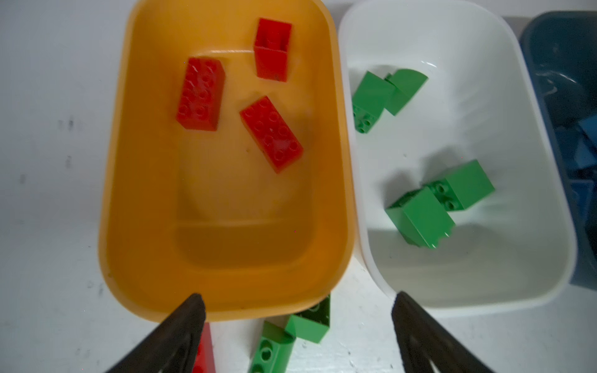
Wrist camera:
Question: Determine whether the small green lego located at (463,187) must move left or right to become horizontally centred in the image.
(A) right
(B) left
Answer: B

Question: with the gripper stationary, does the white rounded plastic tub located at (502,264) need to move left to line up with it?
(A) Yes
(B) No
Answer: A

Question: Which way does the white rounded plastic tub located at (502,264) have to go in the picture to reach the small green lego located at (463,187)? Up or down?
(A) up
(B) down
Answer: A

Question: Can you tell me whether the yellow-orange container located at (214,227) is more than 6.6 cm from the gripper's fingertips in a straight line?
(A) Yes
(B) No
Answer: A

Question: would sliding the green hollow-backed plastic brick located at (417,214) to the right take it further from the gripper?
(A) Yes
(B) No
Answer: A

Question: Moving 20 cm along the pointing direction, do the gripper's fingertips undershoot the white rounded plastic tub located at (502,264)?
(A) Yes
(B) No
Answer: B

